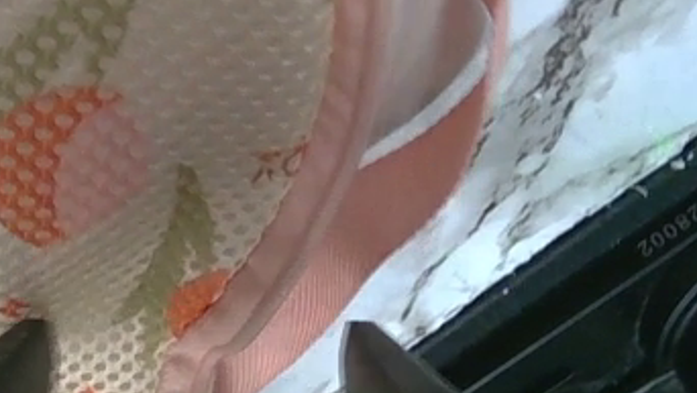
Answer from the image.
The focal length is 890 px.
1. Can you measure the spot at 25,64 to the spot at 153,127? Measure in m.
I get 0.021 m.
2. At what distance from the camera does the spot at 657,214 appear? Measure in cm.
Estimated at 19.7 cm.
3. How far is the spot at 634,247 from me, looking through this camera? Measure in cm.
19.9 cm or so.
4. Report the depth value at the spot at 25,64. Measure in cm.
11.5 cm from the camera.
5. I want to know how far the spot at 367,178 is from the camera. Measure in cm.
Roughly 15.5 cm from the viewpoint.
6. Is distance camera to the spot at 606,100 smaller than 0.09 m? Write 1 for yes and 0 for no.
0
